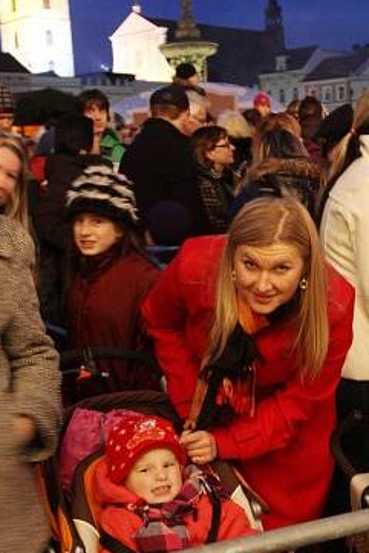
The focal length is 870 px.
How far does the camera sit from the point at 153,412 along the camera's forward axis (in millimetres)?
3350

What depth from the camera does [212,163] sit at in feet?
21.4

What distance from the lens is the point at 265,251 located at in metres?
3.07

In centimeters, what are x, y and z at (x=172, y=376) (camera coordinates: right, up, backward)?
(-5, -41, -354)

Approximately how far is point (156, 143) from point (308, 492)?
318 centimetres

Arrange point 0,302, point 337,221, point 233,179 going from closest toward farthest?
point 0,302, point 337,221, point 233,179

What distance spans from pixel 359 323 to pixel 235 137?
4266 mm

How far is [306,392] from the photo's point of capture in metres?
3.21

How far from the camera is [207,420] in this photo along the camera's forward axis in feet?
10.5

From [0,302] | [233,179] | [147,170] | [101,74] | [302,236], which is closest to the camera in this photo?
[0,302]

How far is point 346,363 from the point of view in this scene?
413cm

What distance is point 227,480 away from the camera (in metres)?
3.04

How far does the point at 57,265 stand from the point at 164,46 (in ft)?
77.6

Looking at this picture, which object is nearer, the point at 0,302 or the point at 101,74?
the point at 0,302

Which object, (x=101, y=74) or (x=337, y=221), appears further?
(x=101, y=74)

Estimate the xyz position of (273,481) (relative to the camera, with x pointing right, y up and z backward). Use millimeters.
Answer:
(348, -804, -3334)

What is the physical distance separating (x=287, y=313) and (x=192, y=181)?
2.90 meters

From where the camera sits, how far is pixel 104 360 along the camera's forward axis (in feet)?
12.8

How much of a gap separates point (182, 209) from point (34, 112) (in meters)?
3.46

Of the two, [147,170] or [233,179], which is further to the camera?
[233,179]

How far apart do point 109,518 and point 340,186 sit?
2.01m

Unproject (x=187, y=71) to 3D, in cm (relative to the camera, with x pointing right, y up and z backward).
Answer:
(4, 213, -922)

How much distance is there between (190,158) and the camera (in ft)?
19.6
